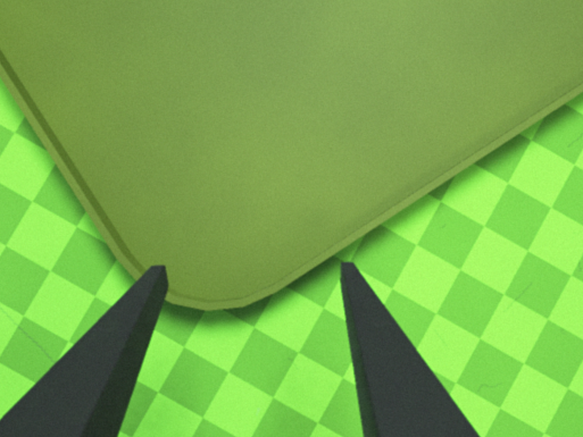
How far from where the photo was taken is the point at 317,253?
0.521 feet

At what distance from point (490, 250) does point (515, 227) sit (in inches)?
0.49

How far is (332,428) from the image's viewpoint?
157mm

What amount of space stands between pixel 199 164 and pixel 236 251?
0.034 meters

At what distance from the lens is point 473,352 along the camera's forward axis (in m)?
0.159

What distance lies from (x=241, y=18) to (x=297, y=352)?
4.77 inches

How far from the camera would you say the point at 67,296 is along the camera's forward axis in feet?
0.526

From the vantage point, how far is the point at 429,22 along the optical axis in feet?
0.545

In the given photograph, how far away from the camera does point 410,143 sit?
0.533 feet

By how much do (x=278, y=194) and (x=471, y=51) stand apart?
8.7cm

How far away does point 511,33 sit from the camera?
166 mm

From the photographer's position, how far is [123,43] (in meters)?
0.165

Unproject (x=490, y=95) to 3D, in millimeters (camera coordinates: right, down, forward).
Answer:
(72, -44, 164)

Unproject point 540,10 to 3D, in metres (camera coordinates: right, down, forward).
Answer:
(0.091, -0.075, 0.167)
